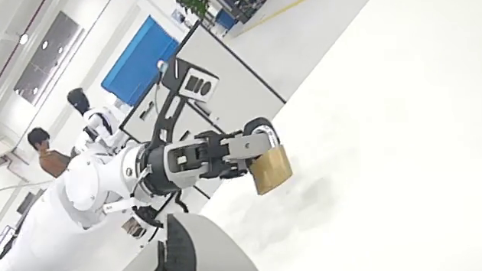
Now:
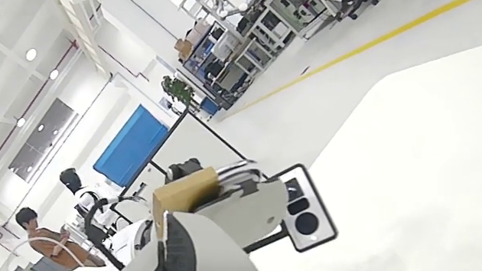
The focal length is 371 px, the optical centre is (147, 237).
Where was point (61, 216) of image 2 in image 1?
[71, 138]
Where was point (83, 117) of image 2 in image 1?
[89, 32]
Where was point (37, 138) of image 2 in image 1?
[41, 57]
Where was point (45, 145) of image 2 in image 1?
[50, 64]
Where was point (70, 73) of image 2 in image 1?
out of view
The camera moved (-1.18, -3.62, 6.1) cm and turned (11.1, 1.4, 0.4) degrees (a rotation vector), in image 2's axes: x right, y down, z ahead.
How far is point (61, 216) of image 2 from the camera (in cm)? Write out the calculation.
In image 1: (71, 138)
Lens distortion: small
Without the rotation = (71, 138) rotated by (-11.1, -1.4, -0.4) degrees = (64, 212)
Shift in y = 212 - 216 = -4 px, too small to triangulate
Depth: about 697.9 cm
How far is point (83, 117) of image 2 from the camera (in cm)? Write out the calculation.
In image 1: (89, 32)
Lens distortion: small
Without the rotation = (89, 32) rotated by (-11.1, -1.4, -0.4) degrees = (84, 118)
Shift in x = 84 - 83 = 1 px, too small to triangulate
Depth: about 691.5 cm
